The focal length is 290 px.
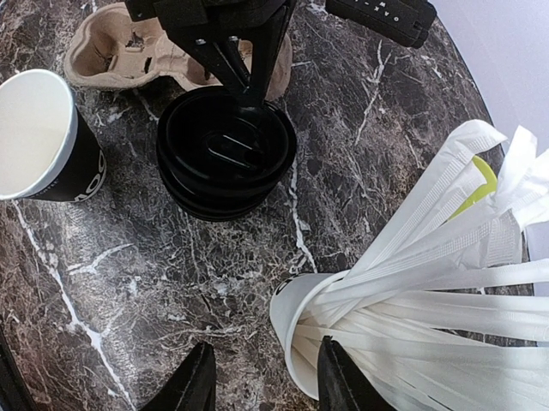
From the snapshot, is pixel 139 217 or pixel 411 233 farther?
pixel 139 217

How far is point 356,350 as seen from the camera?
17.3 cm

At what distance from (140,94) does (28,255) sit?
0.641ft

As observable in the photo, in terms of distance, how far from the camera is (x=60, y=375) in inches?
8.18

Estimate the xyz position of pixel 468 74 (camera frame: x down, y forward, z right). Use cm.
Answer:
(-21.4, 36.5, 32.8)

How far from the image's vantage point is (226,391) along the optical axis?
240 millimetres

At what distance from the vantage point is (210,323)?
0.811 ft

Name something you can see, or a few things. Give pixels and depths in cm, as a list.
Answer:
- top lid [225, 138]: 19.9 cm

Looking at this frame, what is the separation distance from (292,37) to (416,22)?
228 mm

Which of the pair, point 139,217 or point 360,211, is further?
point 360,211

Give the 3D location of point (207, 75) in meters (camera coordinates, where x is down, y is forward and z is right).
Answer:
(-0.130, 0.270, -0.059)

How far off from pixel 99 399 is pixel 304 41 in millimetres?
446

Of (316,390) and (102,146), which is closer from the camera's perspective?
(316,390)

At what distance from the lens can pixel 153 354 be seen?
232 mm

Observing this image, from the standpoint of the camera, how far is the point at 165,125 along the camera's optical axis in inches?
6.99

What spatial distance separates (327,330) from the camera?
0.613 feet

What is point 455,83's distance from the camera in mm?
351

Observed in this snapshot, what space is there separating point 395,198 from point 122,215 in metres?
0.277
